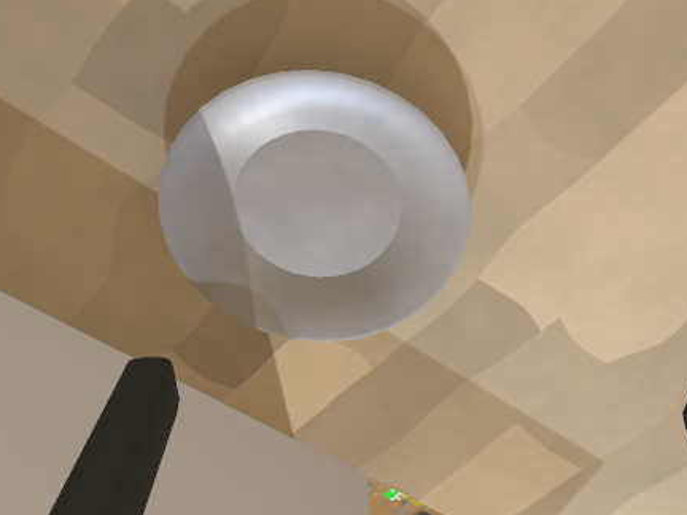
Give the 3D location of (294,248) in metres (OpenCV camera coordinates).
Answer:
(-0.027, -0.005, 0.361)

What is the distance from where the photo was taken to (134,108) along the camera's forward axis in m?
0.32

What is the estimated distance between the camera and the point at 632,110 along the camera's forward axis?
312 mm

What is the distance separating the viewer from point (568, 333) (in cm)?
39.1

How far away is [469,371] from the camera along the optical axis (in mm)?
412

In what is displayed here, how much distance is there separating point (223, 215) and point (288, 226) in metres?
0.04

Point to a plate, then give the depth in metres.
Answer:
[314,205], 0.345 metres

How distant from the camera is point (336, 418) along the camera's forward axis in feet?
1.45

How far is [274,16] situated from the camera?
0.30 metres

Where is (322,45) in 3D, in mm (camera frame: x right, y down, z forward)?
(-10, -100, 302)

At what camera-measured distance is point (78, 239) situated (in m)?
0.37

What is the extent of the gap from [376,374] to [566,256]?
14.1cm

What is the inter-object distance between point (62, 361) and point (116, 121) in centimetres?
56.3

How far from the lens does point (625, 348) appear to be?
0.40 m

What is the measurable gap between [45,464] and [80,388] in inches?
4.31
